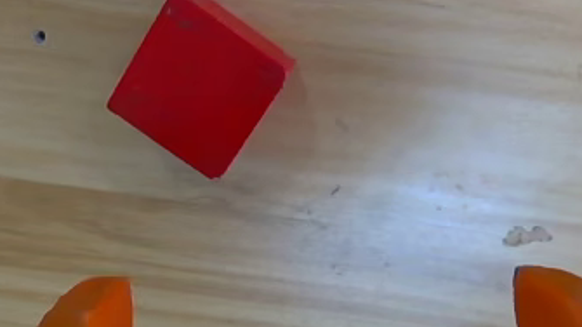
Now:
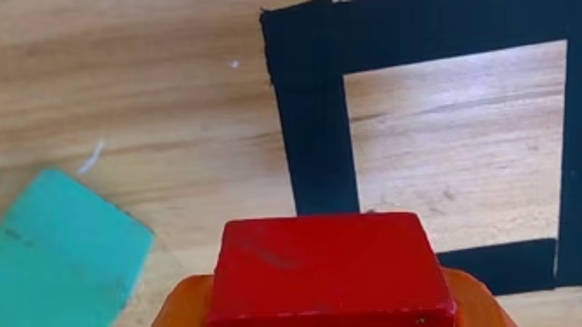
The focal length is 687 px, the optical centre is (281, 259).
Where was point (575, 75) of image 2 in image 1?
out of view
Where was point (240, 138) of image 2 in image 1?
out of view
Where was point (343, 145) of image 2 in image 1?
out of view
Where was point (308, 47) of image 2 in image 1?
out of view
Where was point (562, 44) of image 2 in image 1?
out of view
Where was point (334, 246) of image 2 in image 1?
out of view
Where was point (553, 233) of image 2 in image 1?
out of view
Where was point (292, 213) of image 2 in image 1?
out of view
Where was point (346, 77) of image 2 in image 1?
out of view
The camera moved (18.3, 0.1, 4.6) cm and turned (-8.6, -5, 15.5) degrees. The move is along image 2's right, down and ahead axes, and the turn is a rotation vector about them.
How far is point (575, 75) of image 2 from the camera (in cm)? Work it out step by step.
Same point in image 1: out of view, so can't triangulate
Depth: about 19.2 cm
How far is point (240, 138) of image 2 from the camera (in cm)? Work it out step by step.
Same point in image 1: out of view, so can't triangulate
Depth: about 20.4 cm
